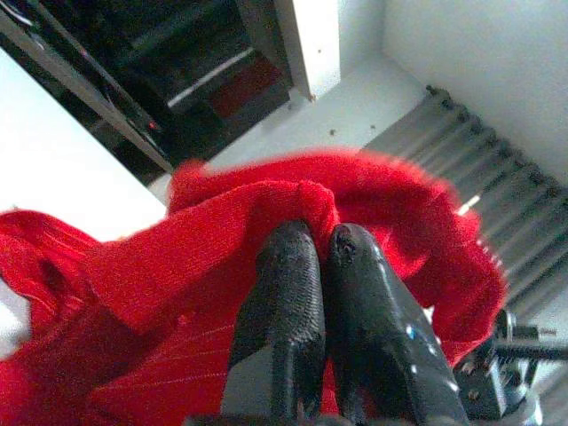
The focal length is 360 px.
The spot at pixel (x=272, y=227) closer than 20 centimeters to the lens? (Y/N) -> Y
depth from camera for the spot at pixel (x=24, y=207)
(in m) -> Estimated at 0.267 meters.
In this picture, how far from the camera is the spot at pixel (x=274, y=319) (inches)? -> About 2.3 inches from the camera.
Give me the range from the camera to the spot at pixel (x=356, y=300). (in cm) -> I'd estimate 6.4 centimeters.
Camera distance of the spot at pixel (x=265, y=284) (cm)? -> Depth: 6.6 centimeters.
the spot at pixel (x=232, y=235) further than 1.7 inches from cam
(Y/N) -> Y
